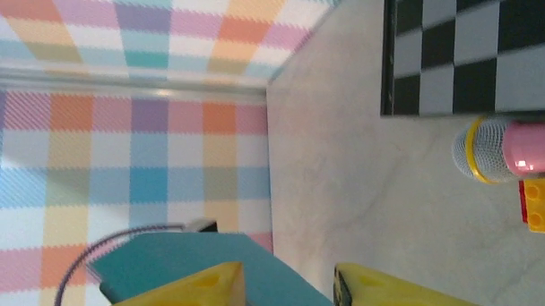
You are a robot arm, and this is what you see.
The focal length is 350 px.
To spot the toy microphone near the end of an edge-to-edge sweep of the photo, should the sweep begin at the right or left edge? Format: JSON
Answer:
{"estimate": "left"}
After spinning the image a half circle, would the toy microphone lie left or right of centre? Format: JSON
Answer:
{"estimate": "left"}
